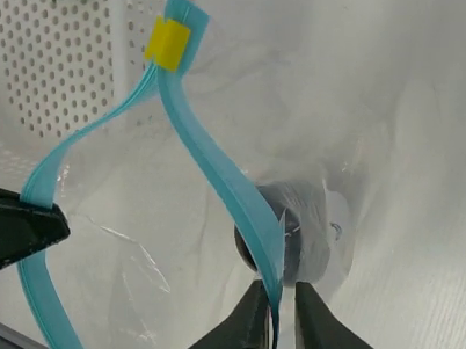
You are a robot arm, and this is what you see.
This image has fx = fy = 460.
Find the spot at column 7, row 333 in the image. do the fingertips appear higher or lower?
higher
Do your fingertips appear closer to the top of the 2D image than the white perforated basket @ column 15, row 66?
no
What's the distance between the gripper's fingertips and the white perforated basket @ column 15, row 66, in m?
0.376 m
